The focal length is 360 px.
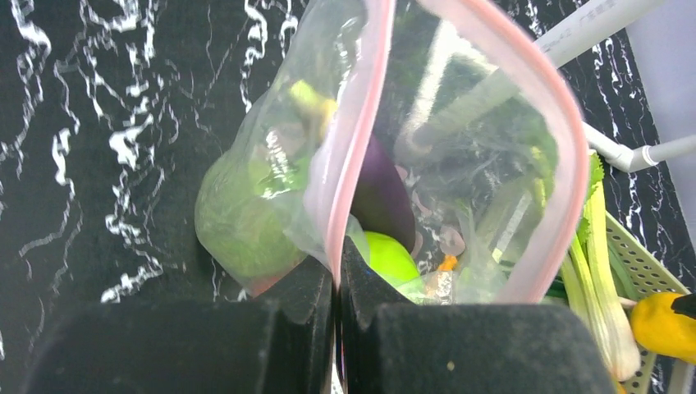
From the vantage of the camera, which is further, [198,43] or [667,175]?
[667,175]

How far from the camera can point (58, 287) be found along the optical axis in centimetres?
30.3

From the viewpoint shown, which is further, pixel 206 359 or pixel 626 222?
pixel 626 222

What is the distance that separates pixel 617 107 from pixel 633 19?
530 mm

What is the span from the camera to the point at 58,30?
13.77 inches

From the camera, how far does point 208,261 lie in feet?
1.136

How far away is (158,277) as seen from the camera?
0.329 meters

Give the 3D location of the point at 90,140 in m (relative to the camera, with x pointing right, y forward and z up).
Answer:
(-0.240, 0.336, 0.057)

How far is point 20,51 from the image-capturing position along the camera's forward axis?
0.334 metres

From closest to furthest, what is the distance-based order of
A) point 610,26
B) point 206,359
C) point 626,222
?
point 206,359 → point 610,26 → point 626,222

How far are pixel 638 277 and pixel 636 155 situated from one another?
201 mm

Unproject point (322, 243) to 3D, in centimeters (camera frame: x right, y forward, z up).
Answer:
(-0.5, 10.3, -1.2)

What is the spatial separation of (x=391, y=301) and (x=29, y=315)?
351mm

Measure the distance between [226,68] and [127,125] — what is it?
0.121 metres

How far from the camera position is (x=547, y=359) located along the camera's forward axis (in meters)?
0.030

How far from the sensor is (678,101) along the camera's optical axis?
0.643 meters

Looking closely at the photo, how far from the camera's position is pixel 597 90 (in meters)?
0.609
